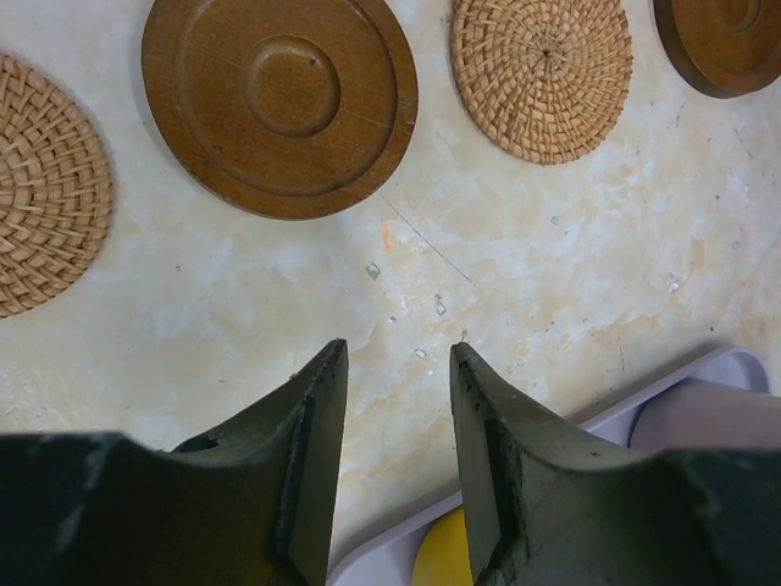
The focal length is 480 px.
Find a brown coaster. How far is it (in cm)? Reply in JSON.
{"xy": [283, 103], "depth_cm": 19.5}
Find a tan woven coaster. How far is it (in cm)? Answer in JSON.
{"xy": [541, 66], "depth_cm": 23.5}
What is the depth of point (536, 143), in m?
0.24
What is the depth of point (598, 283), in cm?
26.5
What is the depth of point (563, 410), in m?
0.27
